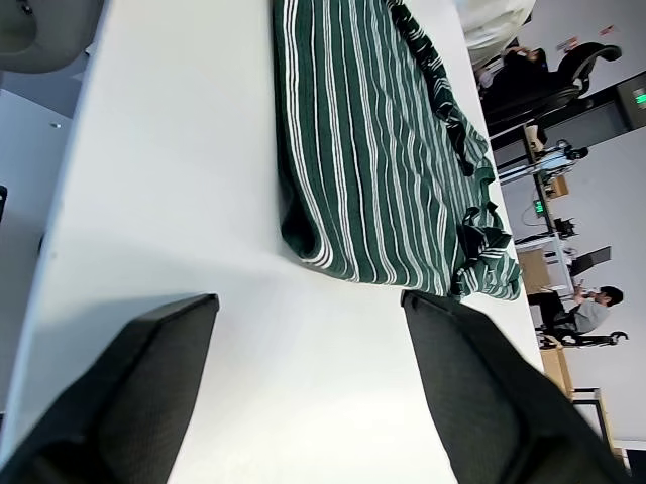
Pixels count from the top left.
| range to the surface at <519, 371> | 6.0 cm |
| depth to the surface at <223, 468> | 10.3 cm |
| more distant of the surface at <94, 228> / the surface at <255, 258> | The surface at <255, 258> |
| the surface at <197, 296>-to-surface at <418, 77> depth gap | 27.7 cm |
| depth of the surface at <465, 299> | 33.5 cm |
| measured distance the surface at <255, 258> to the surface at <94, 228> | 5.6 cm |
| Euclidean distance the surface at <418, 77> to the surface at <223, 468> | 42.2 cm |
